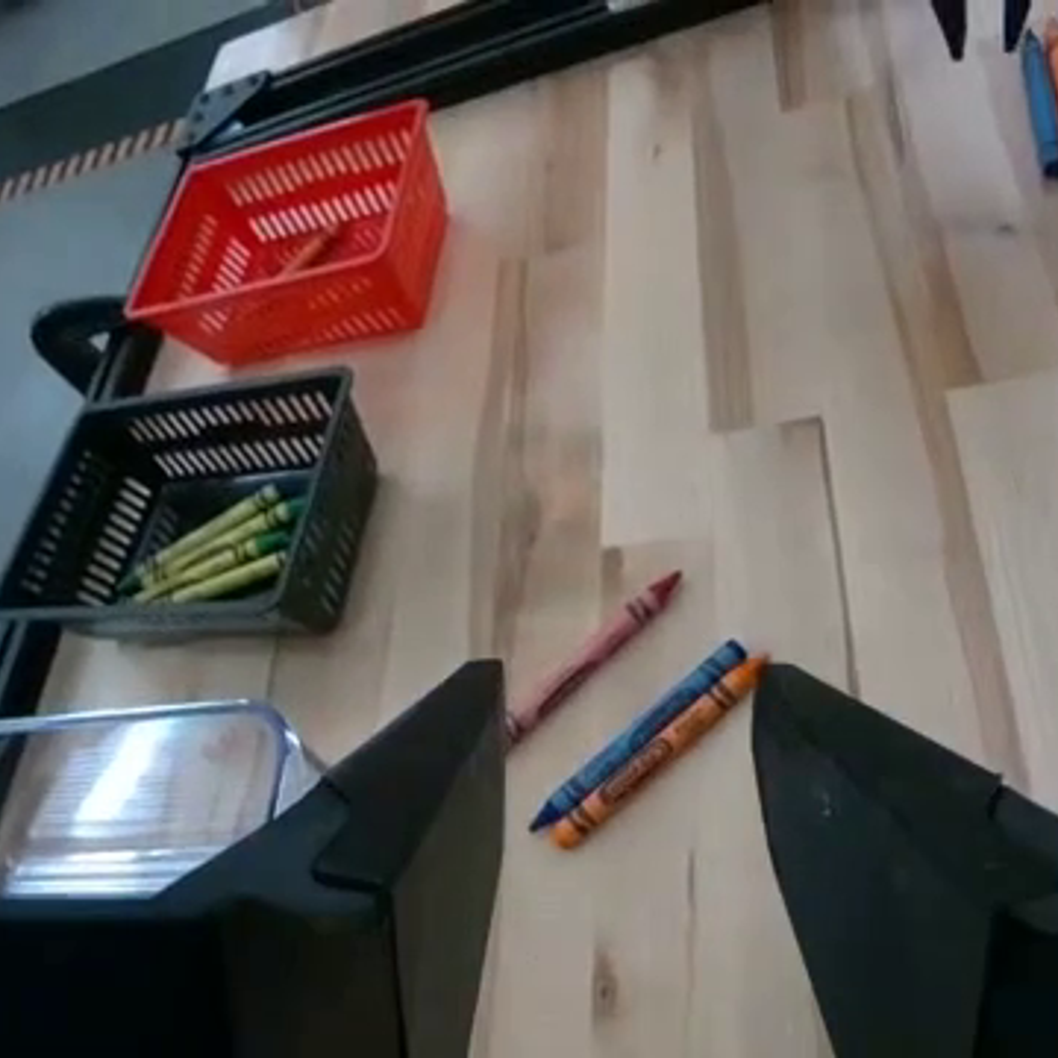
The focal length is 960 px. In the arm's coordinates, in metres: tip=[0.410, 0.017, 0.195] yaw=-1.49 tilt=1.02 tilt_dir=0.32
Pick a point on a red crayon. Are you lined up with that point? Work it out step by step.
Red crayon: pixel (592, 653)
Where the gripper would land, going straight down: (845, 1004)
Error right in the image: about -0.067 m
Error up in the image: about 0.117 m
Image right, in the arm's axes = (cos(yaw), sin(yaw)) = (cos(-1.49), sin(-1.49)) = (0.081, -0.997)
Image up, in the arm's axes = (-sin(yaw), cos(yaw)) = (0.997, 0.081)
Move = error right * image right + error up * image up = -0.067 * (0.081, -0.997) + 0.117 * (0.997, 0.081) = (0.111, 0.076) m
Goal = tip + move = (0.410, 0.017) + (0.111, 0.076) = (0.521, 0.093) m
Length of the move = sqrt(0.111^2 + 0.076^2) = 0.135 m
Lined up (within 0.02 m)? 0.135 >= 0.02, so no
